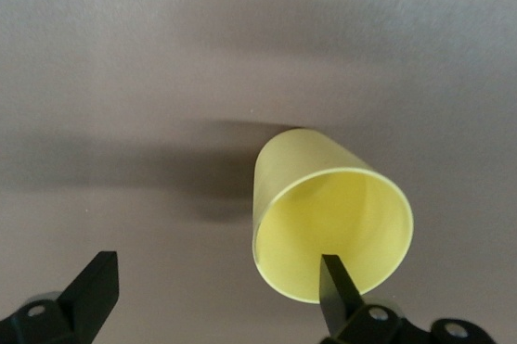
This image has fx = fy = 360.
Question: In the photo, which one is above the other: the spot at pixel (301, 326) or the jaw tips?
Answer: The jaw tips

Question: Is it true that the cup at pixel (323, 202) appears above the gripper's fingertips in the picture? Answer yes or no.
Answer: Yes

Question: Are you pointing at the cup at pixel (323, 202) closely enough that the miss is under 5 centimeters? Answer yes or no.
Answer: No

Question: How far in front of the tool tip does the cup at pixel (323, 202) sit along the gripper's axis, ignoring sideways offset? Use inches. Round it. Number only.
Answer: 3

